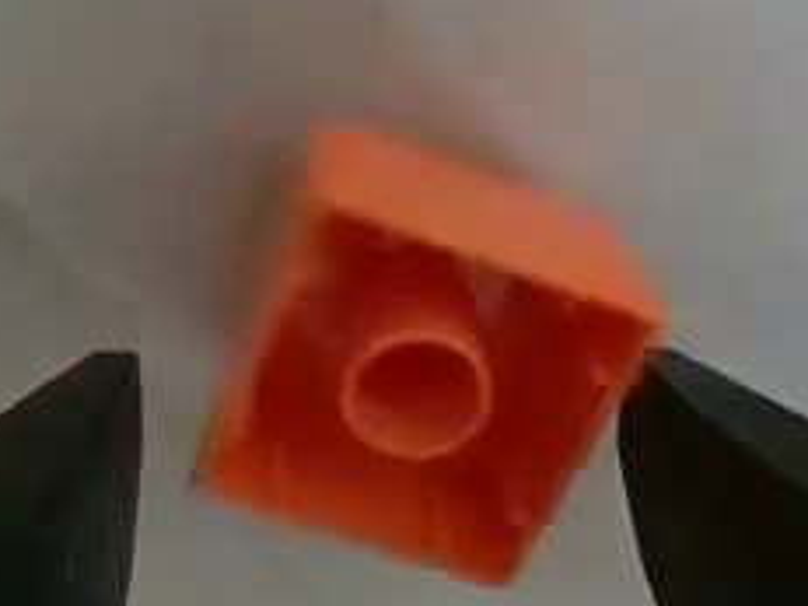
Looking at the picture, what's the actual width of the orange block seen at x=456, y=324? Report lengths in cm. 3 centimeters
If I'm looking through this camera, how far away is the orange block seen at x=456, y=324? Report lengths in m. 0.10 meters
